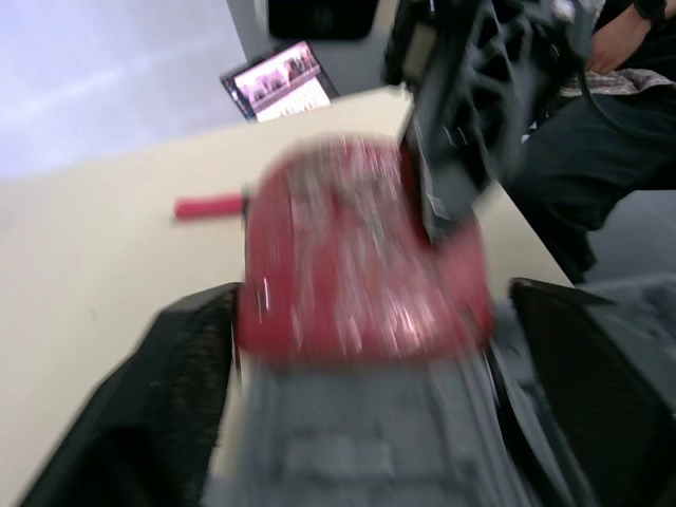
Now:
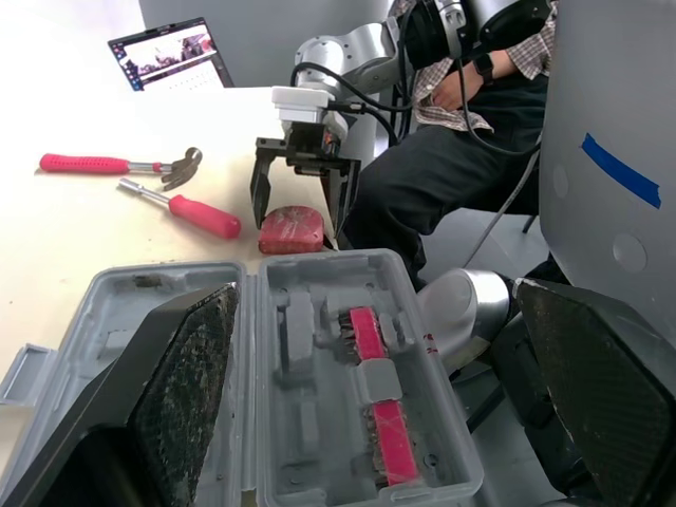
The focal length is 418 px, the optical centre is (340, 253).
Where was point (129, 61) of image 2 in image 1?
[239, 92]
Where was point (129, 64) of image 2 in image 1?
[240, 95]
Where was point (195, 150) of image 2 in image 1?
hidden
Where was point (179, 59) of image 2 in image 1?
[285, 81]
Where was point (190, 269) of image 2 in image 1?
hidden
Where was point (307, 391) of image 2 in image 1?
out of view
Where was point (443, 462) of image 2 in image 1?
out of view
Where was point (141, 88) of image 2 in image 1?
[253, 116]
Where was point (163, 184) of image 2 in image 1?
hidden
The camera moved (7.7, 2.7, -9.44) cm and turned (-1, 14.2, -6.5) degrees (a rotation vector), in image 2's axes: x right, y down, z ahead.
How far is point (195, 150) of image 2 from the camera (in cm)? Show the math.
In image 1: hidden, so can't triangulate
Depth ≈ 48.9 cm
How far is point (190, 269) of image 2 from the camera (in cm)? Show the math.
In image 1: hidden, so can't triangulate
Depth ≈ 32.9 cm
